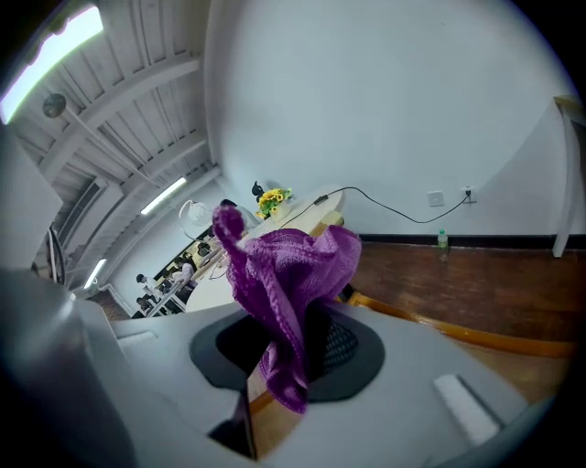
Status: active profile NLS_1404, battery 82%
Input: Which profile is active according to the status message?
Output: NLS_1404
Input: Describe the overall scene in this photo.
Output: A wide, fisheye view shows a purple cloth held up in the middle of a room with pale walls and a brown floor. Behind it are a long white table with yellow flowers and a cable plugged into the wall. On the left, bright strip lights hang from a beamed ceiling, and people can be seen in the distance.
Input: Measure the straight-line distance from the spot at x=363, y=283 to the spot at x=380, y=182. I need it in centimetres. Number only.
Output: 72
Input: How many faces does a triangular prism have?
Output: A triangular prism has five faces.
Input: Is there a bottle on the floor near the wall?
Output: Yes, there is.
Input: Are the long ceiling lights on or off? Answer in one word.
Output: On
